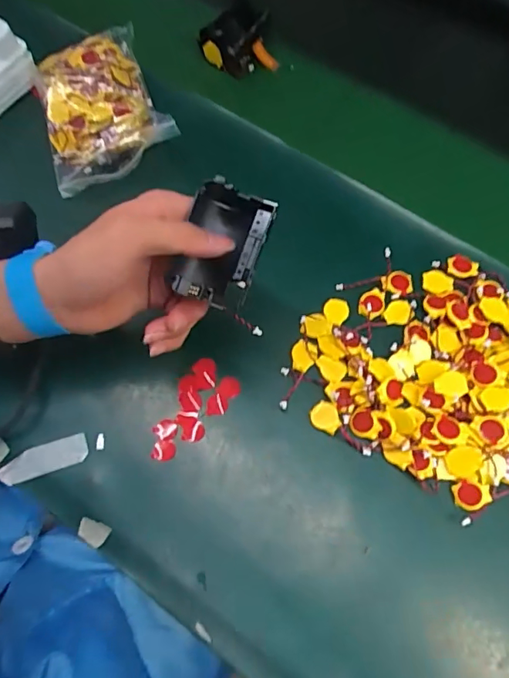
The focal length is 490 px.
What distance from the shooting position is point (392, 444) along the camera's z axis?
350 millimetres

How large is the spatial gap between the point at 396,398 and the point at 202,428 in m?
0.145

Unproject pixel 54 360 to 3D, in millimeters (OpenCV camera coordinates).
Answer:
(-155, 16, 380)

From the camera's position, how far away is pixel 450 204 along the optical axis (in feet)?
1.803

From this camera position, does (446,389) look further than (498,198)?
No

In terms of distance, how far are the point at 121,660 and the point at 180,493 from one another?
0.645 ft

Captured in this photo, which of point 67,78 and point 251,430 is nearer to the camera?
point 251,430

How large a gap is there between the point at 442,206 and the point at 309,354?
29.3 centimetres

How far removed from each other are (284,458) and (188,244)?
0.169 metres

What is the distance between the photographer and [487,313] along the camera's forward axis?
390mm

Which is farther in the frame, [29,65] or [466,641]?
[29,65]

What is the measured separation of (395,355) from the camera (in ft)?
1.228

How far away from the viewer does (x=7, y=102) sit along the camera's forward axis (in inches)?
18.32

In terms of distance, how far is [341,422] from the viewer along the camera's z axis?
1.160 ft

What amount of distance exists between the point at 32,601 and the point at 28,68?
19.24 inches

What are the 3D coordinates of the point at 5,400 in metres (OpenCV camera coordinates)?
(-0.185, 0.046, 0.366)

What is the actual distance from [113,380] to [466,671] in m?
0.309

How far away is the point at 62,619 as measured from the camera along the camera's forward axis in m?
0.418

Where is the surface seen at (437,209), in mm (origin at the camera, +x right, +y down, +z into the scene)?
(209, -147, 559)

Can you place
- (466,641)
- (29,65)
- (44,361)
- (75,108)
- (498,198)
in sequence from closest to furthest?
(466,641)
(44,361)
(75,108)
(29,65)
(498,198)

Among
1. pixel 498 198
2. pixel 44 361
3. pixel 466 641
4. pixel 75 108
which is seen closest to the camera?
pixel 466 641

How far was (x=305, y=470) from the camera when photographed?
354mm

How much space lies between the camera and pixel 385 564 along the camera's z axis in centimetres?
33.5
